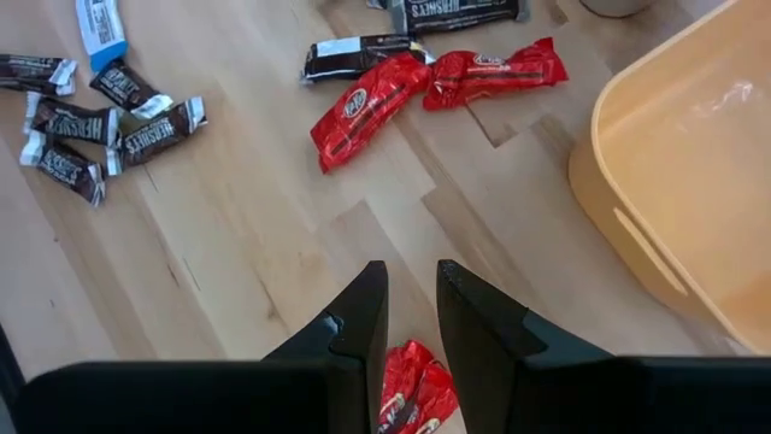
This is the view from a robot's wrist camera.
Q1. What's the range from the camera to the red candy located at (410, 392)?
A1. 8.9in.

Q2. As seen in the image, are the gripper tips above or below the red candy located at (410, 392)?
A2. Above.

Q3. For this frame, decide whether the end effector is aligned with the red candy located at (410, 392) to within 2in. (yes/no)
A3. No.

